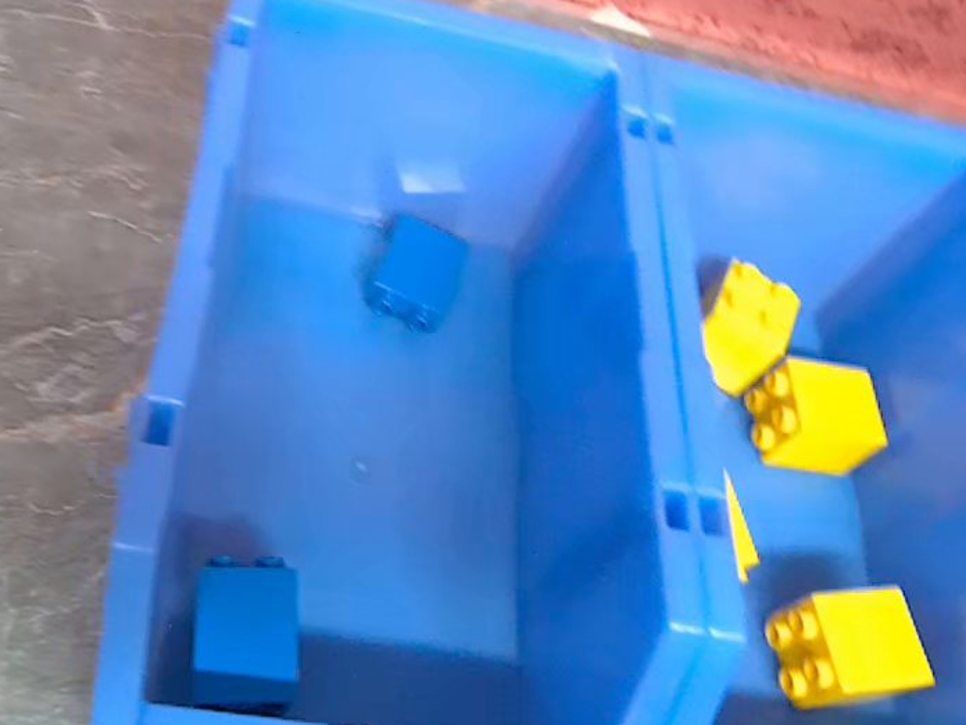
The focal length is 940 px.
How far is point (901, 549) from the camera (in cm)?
37.4
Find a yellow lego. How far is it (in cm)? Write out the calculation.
Position in the image: (843, 638)
Opposite edges: (779, 658), (916, 632)
Size in the image = √((916 - 779)² + (658 - 632)²) = 139 px
Actual size ≈ 4.9 cm
Distance from the camera = focal length × actual size / size in the image = 940 × 4.9 / 139 = 33.1 cm
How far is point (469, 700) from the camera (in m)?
0.329
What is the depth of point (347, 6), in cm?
33.2
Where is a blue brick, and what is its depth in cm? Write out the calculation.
Position in the image: (250, 597)
Opposite edges: (193, 633), (298, 635)
Size in the image = √((298 - 193)² + (635 - 633)²) = 105 px
Actual size ≈ 3.2 cm
Distance from the camera = focal length × actual size / size in the image = 940 × 3.2 / 105 = 28.6 cm
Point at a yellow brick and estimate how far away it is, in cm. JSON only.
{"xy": [750, 320], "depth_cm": 39.4}
